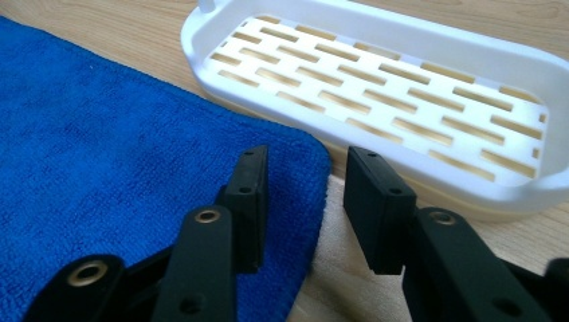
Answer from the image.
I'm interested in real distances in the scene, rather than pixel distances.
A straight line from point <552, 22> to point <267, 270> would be 19.2cm long.
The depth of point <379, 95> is 12.0cm.
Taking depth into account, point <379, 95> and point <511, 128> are 4.9cm apart.
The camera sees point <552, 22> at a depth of 15.4cm.
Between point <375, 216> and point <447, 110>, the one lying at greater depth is point <447, 110>.
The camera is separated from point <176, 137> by 12.6cm.
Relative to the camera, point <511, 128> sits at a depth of 10.8cm.
